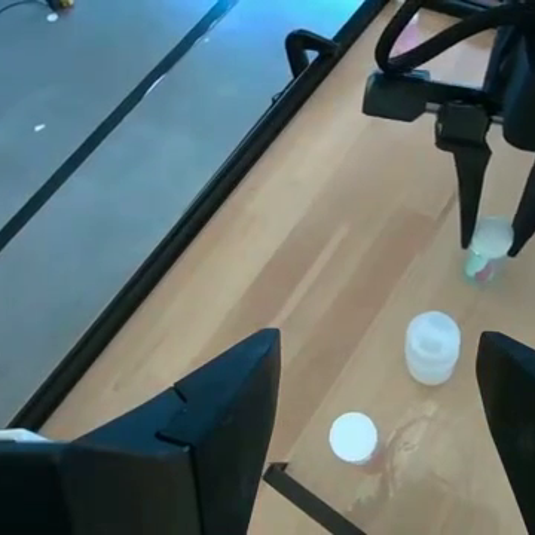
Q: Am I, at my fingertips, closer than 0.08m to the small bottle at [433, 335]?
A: nope
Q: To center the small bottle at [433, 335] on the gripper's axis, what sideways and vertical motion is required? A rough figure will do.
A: Move 0.04m right and 0.07m down.
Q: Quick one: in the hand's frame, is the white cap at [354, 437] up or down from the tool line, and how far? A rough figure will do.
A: Just 0.12m down.
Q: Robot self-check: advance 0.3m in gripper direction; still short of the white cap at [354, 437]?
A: nope
